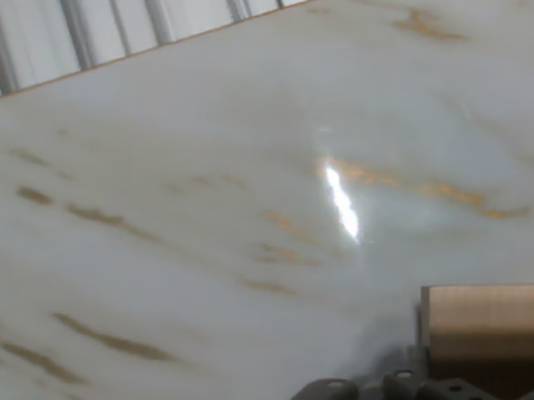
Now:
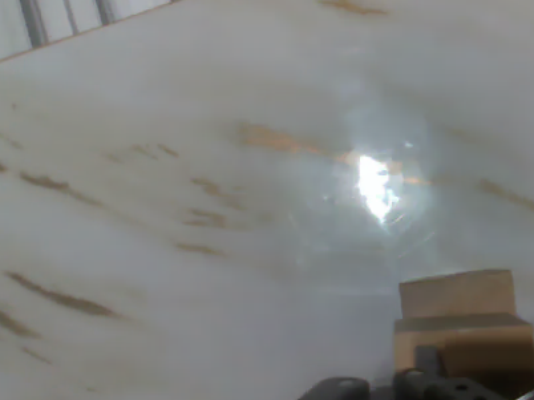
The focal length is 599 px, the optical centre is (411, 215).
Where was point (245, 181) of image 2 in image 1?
[314, 214]
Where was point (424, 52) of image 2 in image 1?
[502, 79]
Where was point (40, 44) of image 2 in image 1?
[89, 66]
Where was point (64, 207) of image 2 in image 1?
[118, 242]
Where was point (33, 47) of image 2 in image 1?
[83, 68]
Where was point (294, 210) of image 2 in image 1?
[367, 245]
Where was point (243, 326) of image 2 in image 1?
[314, 370]
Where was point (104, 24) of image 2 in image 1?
[161, 45]
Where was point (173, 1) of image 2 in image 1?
[239, 21]
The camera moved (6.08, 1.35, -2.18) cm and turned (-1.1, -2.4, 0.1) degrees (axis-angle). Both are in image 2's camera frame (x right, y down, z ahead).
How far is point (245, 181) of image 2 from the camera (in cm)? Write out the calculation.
Same point in image 1: (314, 214)
Lens distortion: small
Without the rotation = (314, 214) rotated by (1.1, 2.4, -0.1) degrees = (340, 203)
Parallax in x = 340 − 245 = 95 px
Pixels from centre = 340 − 411 = -71 px
Depth = (focal length × move right − pixels from centre × move ahead) / parallax = (599 × 6.08 − (-71) × (-2.18)) / 95 = (3641.92 − 154.78) / 95 = 3487.14 / 95 = 36.7 cm
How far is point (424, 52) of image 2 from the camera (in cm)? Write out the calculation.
Same point in image 1: (502, 79)
Lens distortion: small
Without the rotation = (502, 79) rotated by (1.1, 2.4, -0.1) degrees = (528, 66)
Parallax in x = 528 − 424 = 104 px
Pixels from centre = 528 − 411 = 117 px
Depth = (focal length × move right − pixels from centre × move ahead) / parallax = (599 × 6.08 − 117 × (-2.18)) / 104 = (3641.92 − (-255.06)) / 104 = 3896.98 / 104 = 37.5 cm
